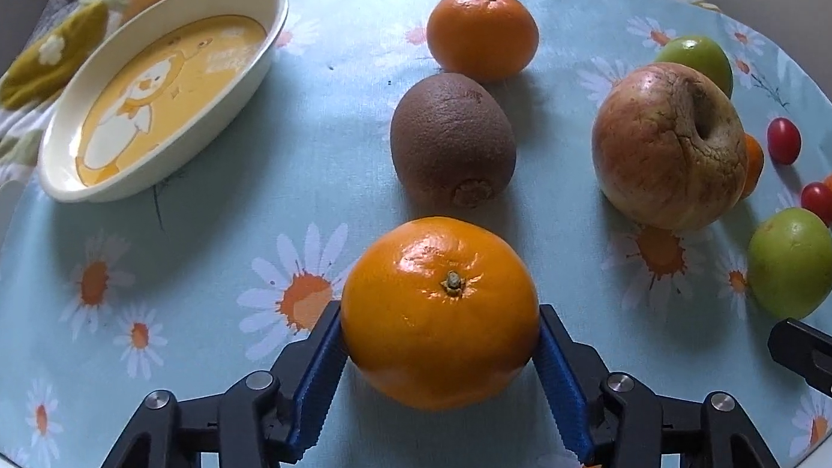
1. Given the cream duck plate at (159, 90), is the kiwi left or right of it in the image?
Right.
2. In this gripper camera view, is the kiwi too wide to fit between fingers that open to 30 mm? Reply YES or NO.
YES.
